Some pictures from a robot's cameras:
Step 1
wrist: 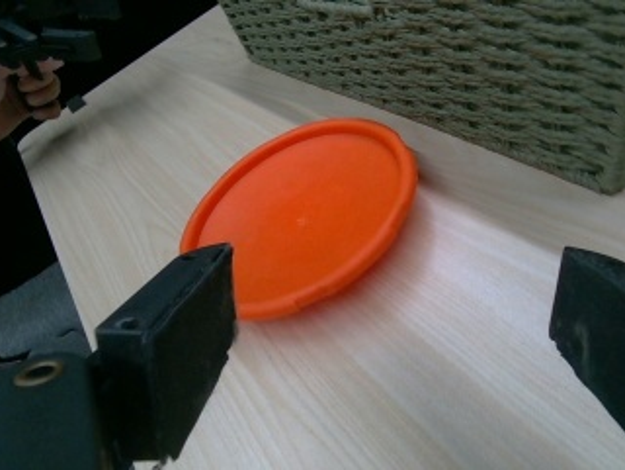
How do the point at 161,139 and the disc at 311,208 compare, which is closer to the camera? Pretty sure it's the disc at 311,208.
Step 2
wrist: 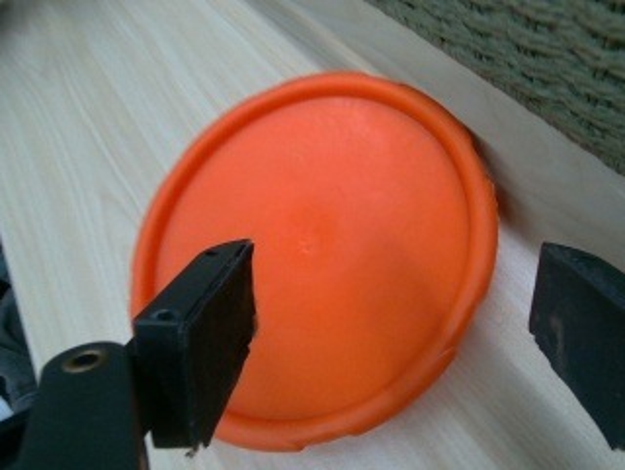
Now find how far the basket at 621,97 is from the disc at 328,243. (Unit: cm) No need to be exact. Roughly 11 cm in a straight line.
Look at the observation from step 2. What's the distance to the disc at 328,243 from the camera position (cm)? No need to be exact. Maybe 17 cm.
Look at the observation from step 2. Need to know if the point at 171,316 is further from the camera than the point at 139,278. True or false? False
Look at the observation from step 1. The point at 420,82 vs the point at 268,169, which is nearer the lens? the point at 420,82
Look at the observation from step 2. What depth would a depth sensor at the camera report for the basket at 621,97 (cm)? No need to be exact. Roughly 12 cm from the viewpoint.
